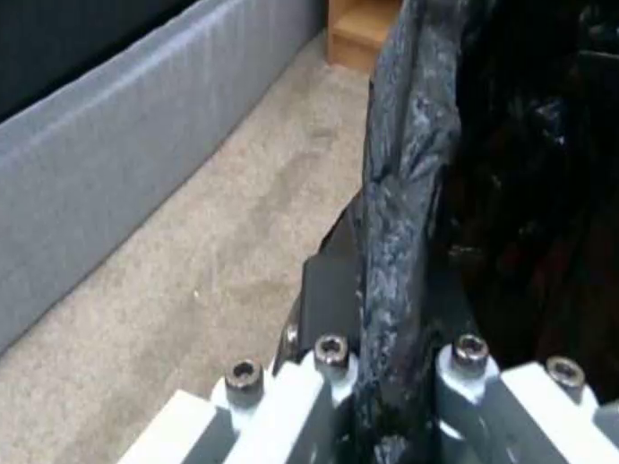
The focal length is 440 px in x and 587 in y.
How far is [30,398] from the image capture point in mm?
515

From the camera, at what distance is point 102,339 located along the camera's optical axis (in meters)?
0.56

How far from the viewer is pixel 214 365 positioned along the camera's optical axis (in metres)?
0.54

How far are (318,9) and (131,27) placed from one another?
0.54 m

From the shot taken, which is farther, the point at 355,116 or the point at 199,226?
the point at 355,116

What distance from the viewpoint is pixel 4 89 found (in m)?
0.50

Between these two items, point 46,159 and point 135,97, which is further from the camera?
point 135,97

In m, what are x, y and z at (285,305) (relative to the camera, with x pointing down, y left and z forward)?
(0.076, 0.032, 0.599)

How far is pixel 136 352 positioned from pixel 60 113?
0.774 feet

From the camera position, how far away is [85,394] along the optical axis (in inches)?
20.44

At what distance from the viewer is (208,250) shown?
66.0cm

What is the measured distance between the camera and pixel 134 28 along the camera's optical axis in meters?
0.63

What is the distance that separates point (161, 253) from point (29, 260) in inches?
6.49

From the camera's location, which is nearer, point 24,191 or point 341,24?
point 24,191

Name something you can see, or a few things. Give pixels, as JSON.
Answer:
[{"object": "black liner", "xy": [394, 222]}]

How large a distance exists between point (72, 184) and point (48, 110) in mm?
72

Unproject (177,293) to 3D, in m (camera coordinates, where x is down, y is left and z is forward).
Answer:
(0.064, 0.180, 0.610)

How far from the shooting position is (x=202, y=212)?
0.71 m
